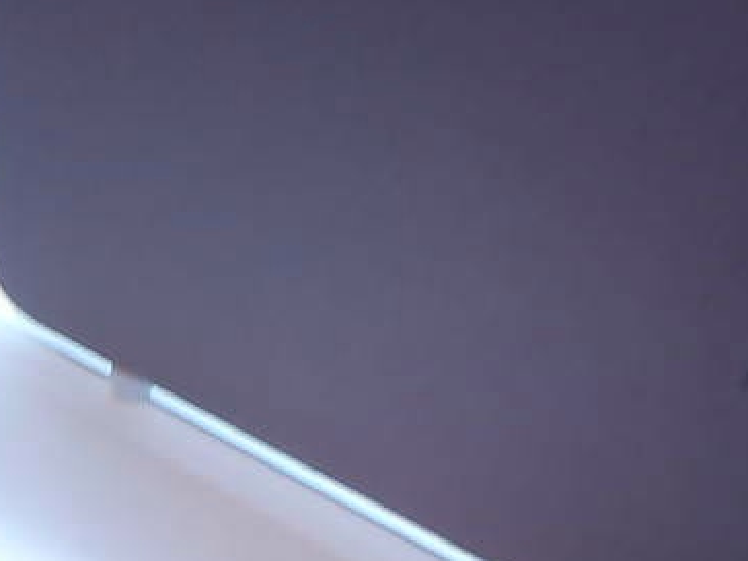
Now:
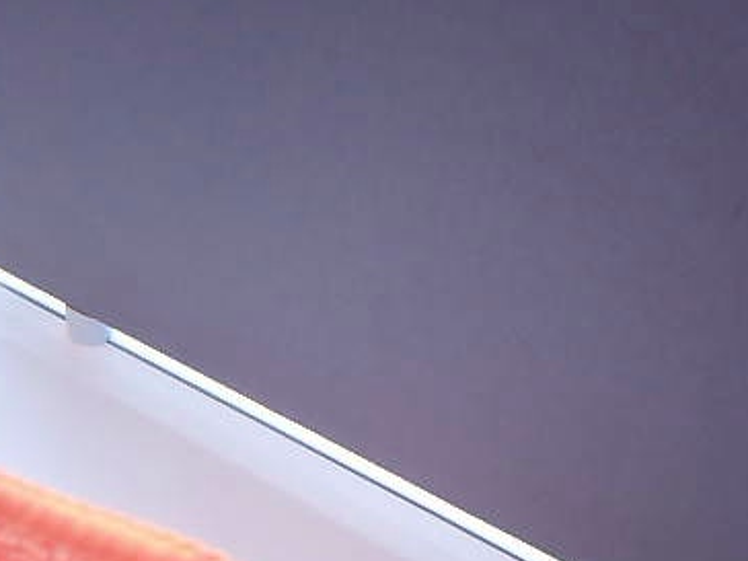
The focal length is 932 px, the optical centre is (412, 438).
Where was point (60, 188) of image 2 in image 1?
[112, 262]
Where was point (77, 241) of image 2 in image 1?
[124, 309]
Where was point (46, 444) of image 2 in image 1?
[93, 491]
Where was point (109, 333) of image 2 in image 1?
[149, 390]
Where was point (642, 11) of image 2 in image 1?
[624, 136]
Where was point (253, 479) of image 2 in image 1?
[279, 524]
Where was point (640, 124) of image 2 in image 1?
[623, 226]
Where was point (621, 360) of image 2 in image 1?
[609, 423]
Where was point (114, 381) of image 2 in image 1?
[152, 433]
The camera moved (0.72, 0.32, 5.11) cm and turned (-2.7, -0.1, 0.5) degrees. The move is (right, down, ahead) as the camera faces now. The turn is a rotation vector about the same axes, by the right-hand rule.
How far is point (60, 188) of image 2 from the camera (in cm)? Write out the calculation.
Same point in image 1: (112, 262)
Lens distortion: small
Corrected for the turn = (112, 262) rotated by (2.7, 0.1, -0.5) degrees = (109, 219)
Parallax in x = 109 - 60 = 49 px
Pixels from centre = 109 - 412 = -303 px
Depth = (focal length × move right - pixels from centre × move ahead) / parallax = (932 × 0.72 - (-303) × 5.11) / 49 = (671.04 - (-1548.33)) / 49 = 2219.37 / 49 = 45.3 cm
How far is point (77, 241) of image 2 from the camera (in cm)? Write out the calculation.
Same point in image 1: (124, 309)
Lens distortion: small
Corrected for the turn = (124, 309) rotated by (2.7, 0.1, -0.5) degrees = (122, 267)
Parallax in x = 122 - 77 = 45 px
Pixels from centre = 122 - 412 = -290 px
Depth = (focal length × move right - pixels from centre × move ahead) / parallax = (932 × 0.72 - (-290) × 5.11) / 45 = (671.04 - (-1481.9)) / 45 = 2152.94 / 45 = 47.8 cm
